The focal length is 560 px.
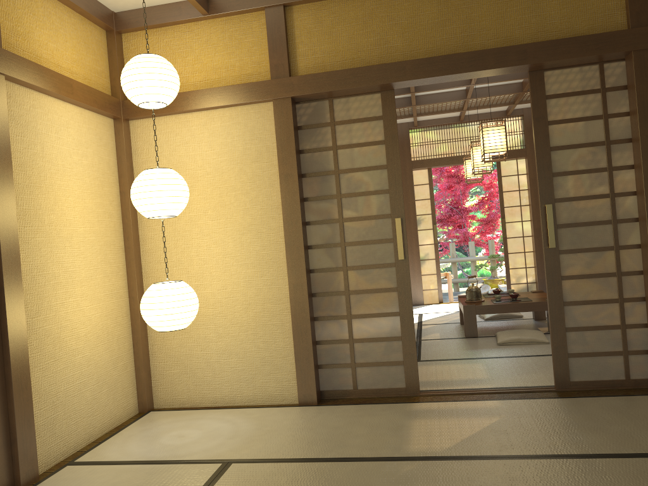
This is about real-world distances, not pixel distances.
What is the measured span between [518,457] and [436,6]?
9.63 feet

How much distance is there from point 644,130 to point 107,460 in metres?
3.90

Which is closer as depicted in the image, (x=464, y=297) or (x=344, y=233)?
(x=344, y=233)

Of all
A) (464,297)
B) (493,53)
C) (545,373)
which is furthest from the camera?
(464,297)

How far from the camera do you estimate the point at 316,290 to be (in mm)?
4219

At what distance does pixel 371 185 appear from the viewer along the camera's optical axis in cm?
413

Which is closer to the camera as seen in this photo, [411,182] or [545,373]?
[545,373]

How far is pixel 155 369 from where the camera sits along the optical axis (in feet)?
14.2

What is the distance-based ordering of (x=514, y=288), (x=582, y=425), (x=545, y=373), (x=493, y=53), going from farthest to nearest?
(x=514, y=288)
(x=545, y=373)
(x=493, y=53)
(x=582, y=425)

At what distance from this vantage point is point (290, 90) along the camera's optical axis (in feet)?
13.2

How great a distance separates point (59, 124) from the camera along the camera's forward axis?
360 centimetres

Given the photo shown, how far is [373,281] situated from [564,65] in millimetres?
1991

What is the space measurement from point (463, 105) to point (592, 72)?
4287 millimetres

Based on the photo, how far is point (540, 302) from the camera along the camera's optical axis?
232 inches

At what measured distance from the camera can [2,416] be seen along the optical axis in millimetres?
2917

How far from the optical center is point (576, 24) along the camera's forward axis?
374cm

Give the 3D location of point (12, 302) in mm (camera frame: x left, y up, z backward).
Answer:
(1663, -320, -3000)

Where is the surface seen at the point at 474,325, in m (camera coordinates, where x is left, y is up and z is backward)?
(-1.61, -0.89, -6.03)

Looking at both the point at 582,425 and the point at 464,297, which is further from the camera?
the point at 464,297

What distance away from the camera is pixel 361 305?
13.6 ft

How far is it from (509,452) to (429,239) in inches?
259

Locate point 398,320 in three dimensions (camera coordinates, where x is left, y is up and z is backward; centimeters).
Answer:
(-55, -57, -411)

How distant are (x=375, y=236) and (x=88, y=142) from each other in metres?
2.13
